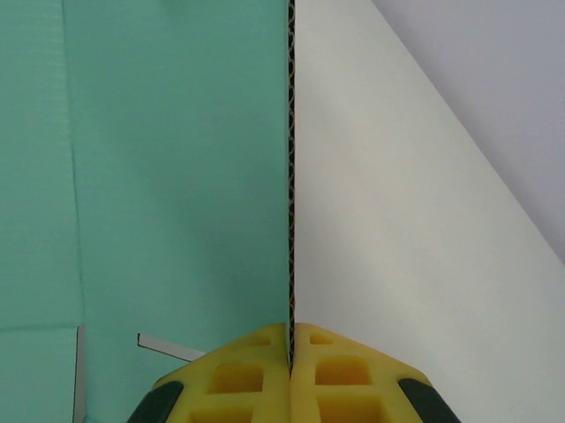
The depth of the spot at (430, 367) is 0.269 m.
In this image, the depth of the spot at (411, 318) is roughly 0.280 m.
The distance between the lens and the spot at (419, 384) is 0.061 m.
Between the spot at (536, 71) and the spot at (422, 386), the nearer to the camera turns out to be the spot at (422, 386).
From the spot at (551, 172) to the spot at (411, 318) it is 0.300 m.
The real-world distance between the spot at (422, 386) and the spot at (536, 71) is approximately 0.463 m.
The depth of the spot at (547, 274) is 0.422 m.
